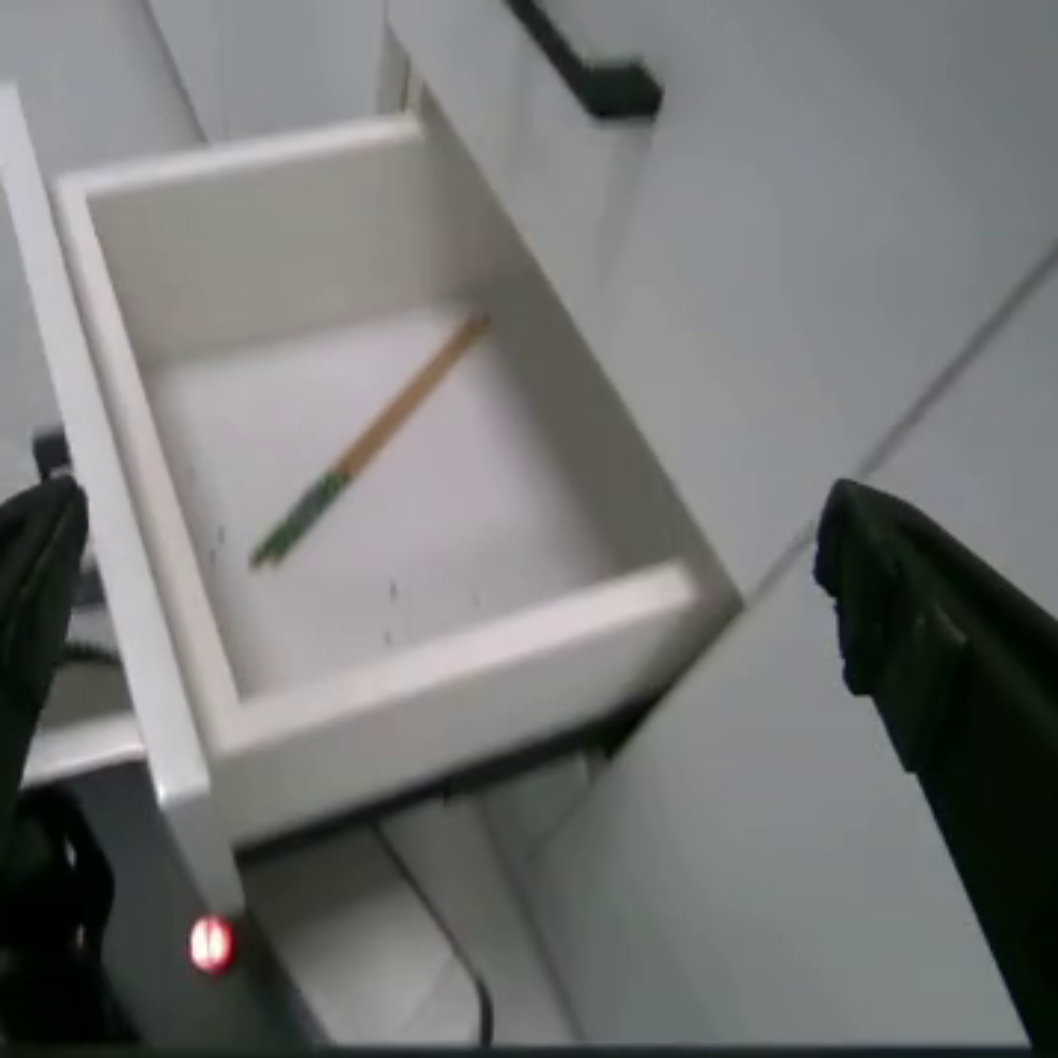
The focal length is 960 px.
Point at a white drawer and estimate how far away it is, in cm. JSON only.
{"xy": [486, 630], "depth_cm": 37.4}
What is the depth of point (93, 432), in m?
0.373
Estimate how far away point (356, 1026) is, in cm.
53.6
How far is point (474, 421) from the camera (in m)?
0.585
